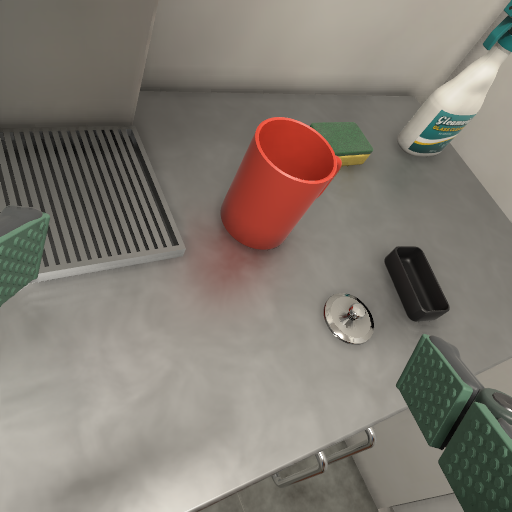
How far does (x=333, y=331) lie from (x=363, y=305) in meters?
0.062

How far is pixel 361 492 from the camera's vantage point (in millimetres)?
1375

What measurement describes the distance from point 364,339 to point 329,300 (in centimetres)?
6.1

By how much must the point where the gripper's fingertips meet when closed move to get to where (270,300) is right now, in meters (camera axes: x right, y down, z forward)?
(0.024, 0.033, 0.369)

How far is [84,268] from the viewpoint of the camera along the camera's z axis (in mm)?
464

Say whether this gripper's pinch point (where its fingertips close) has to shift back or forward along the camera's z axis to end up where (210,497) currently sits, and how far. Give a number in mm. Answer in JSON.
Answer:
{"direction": "forward", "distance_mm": 232}

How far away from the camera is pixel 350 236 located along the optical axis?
25.48 inches

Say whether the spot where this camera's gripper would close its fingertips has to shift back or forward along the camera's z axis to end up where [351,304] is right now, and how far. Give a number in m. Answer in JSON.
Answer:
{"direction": "forward", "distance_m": 0.400}

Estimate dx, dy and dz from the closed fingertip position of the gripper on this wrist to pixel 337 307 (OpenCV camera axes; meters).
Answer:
(0.105, 0.044, 0.390)

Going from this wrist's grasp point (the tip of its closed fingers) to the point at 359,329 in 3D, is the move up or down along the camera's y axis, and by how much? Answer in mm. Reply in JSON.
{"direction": "down", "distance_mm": 69}

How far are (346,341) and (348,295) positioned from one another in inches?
2.51

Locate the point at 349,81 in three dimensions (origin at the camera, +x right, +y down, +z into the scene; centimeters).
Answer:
(16.8, -31.3, 83.5)

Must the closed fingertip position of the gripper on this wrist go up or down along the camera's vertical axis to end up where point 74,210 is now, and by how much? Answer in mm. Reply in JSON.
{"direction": "up", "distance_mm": 67}

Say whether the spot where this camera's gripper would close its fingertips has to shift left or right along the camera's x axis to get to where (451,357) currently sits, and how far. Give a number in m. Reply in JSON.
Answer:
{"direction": "right", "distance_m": 0.074}

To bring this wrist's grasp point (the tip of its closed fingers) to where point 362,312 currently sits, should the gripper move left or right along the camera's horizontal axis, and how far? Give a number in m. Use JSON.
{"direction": "right", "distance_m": 0.132}

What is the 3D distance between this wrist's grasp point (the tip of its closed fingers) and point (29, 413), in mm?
303

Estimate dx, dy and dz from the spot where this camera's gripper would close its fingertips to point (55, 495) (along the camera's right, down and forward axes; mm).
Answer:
(-148, 168, 192)

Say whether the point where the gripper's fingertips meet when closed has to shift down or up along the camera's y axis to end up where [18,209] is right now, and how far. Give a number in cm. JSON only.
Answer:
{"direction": "up", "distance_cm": 3.3}

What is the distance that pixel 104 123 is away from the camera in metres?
0.567

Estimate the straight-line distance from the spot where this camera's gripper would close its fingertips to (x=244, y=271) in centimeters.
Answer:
37.8
